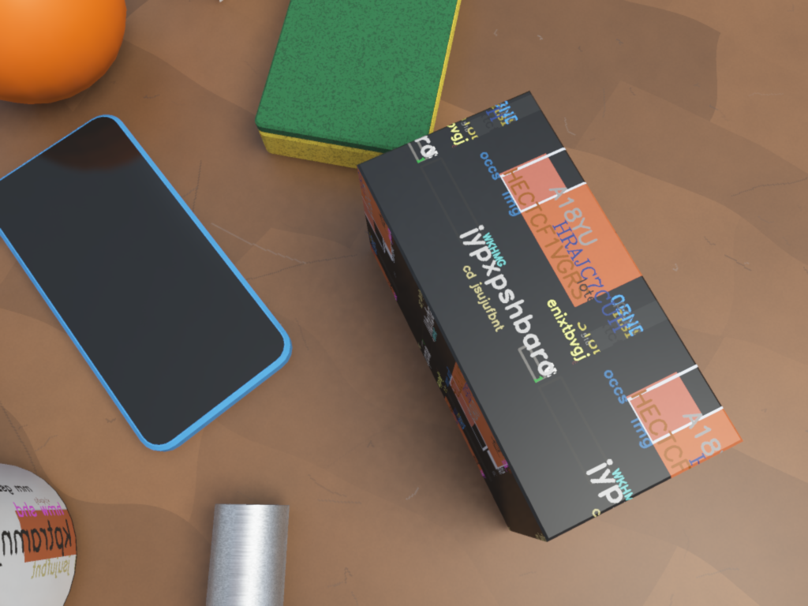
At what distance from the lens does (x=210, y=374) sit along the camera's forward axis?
26.6 centimetres

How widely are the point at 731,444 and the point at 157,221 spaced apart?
0.230 metres

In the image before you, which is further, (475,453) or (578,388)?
(475,453)

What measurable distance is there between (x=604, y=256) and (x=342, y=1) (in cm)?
17.2

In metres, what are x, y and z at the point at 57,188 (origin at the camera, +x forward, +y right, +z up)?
(0.289, -0.149, 0.049)

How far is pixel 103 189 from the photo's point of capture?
0.289 m

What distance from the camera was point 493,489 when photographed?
0.808 feet

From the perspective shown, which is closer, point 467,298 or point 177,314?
point 467,298

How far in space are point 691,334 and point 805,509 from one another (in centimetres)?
7.7

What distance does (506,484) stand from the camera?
0.208 metres

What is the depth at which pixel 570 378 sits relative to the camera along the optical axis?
0.639ft

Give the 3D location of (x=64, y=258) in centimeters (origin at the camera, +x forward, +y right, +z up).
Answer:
(28.0, -14.1, 1.9)

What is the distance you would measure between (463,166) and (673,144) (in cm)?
13.6

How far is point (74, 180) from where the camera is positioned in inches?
11.44

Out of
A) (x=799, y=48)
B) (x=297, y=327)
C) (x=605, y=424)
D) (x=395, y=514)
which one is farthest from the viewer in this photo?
(x=799, y=48)

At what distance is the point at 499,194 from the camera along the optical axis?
0.211 metres

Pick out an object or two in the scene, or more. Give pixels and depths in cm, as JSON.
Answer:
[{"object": "box", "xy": [536, 320], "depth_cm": 20.0}]

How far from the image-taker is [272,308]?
0.282m
